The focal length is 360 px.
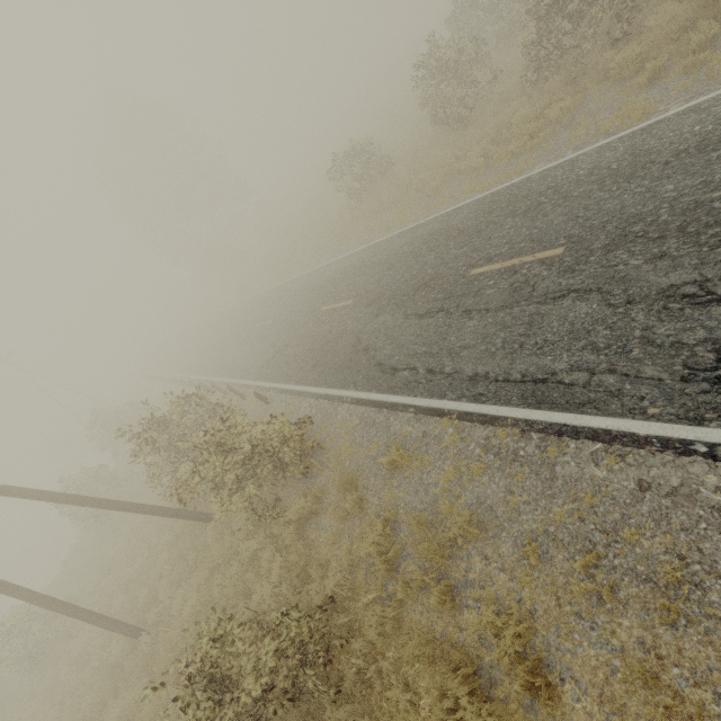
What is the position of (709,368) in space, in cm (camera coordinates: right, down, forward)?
(434, 11, 448)

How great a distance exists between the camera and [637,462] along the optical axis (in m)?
4.61

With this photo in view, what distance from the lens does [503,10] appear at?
17031 millimetres

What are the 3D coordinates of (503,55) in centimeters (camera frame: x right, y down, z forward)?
(665, -1423, 1683)

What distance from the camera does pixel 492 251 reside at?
29.3 feet

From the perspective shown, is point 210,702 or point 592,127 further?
point 592,127

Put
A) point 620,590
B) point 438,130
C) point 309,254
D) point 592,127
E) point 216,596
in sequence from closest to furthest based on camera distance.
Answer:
point 620,590 → point 216,596 → point 592,127 → point 438,130 → point 309,254

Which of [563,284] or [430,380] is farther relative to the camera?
[430,380]

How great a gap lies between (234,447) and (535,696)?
631cm

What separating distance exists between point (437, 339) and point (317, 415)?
4496mm

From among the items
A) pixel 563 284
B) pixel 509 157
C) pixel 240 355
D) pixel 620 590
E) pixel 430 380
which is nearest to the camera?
pixel 620 590

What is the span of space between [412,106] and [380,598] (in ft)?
96.8

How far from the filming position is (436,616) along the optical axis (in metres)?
5.30

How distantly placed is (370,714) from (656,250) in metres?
8.39

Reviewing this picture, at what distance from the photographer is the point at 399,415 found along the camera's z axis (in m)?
8.27

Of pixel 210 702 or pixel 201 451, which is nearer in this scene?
pixel 210 702

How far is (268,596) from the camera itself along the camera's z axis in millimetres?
7367

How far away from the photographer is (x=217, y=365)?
2219cm

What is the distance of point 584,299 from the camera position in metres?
6.28

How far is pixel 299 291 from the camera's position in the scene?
1895 cm
